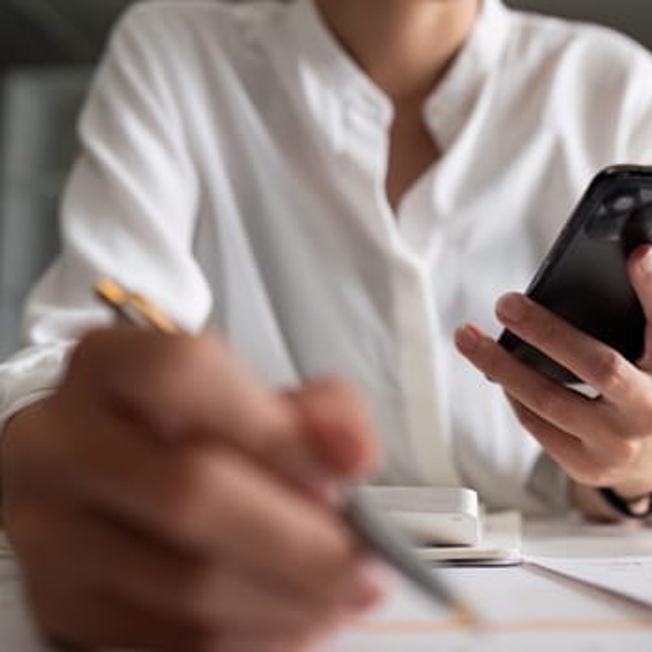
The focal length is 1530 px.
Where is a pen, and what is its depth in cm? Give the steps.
Location: (349, 505)
Opposite edges: (103, 278), (472, 624)
Apparent size = √((472 − 103)² + (624 − 278)²) = 506 px
Actual size ≈ 13.0 cm
Depth = focal length × actual size / apparent size = 1530 × 13.0 / 506 = 39.3 cm
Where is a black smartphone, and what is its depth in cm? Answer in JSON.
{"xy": [626, 226], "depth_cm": 63.5}
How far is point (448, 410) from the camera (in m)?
0.952
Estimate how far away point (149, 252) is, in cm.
87.5
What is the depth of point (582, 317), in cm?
67.8
